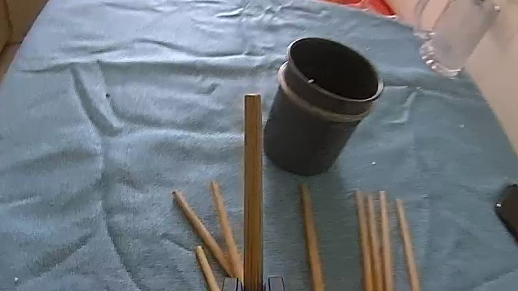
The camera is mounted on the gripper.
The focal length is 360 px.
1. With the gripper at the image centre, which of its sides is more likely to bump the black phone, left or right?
Right.
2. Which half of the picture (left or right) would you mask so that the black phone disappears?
Right.
